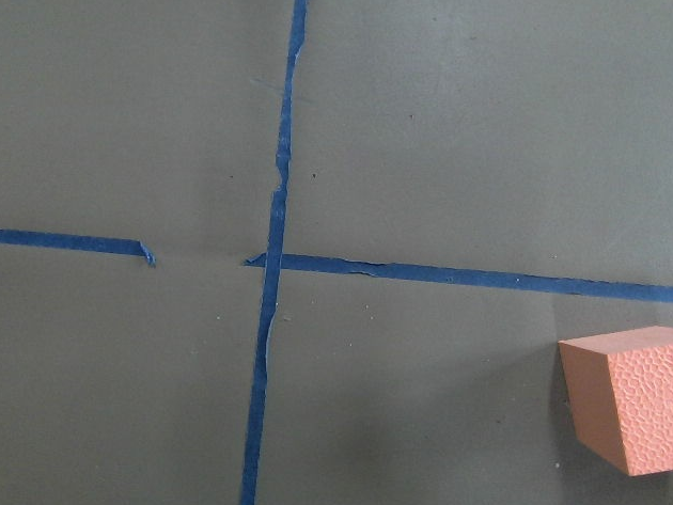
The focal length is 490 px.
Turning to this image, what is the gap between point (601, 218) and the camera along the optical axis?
307mm

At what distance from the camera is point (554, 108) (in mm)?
313

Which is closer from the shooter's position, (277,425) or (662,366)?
(662,366)

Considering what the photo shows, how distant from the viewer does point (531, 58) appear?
1.037 ft

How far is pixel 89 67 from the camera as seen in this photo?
1.100ft

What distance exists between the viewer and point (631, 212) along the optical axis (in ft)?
1.00

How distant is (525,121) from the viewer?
0.31 m

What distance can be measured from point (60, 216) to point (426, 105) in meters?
0.25

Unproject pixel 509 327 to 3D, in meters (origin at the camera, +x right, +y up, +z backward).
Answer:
(0.107, -0.046, -0.307)

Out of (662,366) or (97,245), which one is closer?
(662,366)

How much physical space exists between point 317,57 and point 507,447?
276 mm

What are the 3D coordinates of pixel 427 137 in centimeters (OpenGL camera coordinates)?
(5.9, 7.4, -31.7)

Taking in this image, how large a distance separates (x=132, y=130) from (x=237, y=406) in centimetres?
19.5

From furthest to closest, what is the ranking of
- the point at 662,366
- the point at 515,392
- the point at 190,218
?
the point at 190,218 → the point at 515,392 → the point at 662,366

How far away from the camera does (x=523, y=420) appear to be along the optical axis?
30.3 centimetres

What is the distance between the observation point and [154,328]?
0.32 meters

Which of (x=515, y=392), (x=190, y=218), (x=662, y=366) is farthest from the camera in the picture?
(x=190, y=218)

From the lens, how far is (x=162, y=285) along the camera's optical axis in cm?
32.3

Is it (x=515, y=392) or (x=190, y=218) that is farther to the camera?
(x=190, y=218)

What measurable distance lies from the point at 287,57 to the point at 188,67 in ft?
0.22

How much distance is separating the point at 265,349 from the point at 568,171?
0.22 metres

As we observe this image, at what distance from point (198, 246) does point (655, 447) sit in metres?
0.28

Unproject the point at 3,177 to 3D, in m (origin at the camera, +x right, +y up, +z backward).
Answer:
(-0.226, 0.051, -0.335)
